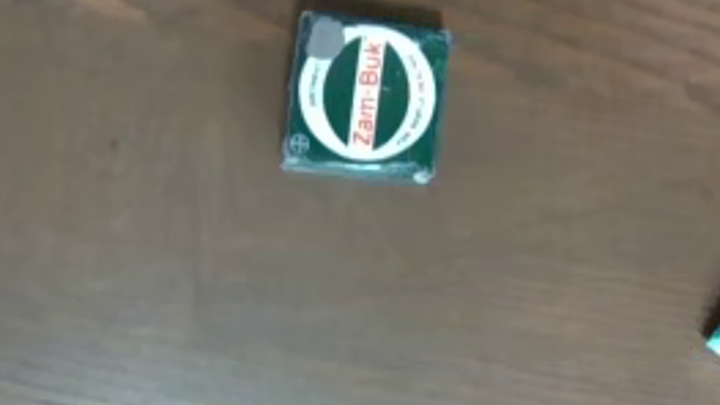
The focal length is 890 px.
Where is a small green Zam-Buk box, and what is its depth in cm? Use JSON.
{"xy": [373, 64], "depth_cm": 36.3}
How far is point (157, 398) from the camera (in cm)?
37.0
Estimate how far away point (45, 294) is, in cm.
36.8
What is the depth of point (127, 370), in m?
0.37
